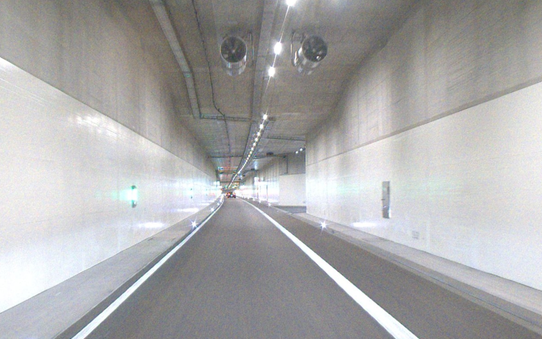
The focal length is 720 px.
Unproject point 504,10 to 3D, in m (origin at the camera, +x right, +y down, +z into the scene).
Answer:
(4.00, -2.58, 12.55)

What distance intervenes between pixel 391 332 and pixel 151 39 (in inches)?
644

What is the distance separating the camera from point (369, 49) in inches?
986

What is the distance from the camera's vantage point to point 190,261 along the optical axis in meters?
15.5

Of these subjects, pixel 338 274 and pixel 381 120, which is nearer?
pixel 338 274

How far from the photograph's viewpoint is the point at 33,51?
10360 mm

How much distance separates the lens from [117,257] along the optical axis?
16.2 meters

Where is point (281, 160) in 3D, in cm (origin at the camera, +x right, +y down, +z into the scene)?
(107, -86, 7664)

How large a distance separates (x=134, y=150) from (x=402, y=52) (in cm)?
786

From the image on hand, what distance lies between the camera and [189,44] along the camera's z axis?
23.2 m

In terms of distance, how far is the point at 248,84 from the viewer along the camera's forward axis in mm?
30339

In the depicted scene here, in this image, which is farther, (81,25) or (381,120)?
(381,120)

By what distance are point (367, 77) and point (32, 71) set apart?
16.9 m

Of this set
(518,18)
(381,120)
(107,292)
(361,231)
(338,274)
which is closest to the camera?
(107,292)

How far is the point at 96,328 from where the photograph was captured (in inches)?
315

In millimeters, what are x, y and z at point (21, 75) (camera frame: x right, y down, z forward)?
(-3388, -1222, 9782)

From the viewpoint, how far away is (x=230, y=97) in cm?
3201

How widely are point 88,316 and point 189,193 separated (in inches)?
1343

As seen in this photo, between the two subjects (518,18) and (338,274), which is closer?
(518,18)

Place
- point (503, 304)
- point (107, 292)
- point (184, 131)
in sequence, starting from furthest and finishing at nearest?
point (184, 131), point (107, 292), point (503, 304)

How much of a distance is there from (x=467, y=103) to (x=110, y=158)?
7.79 meters

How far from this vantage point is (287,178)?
7505 cm

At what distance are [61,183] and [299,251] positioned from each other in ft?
24.1
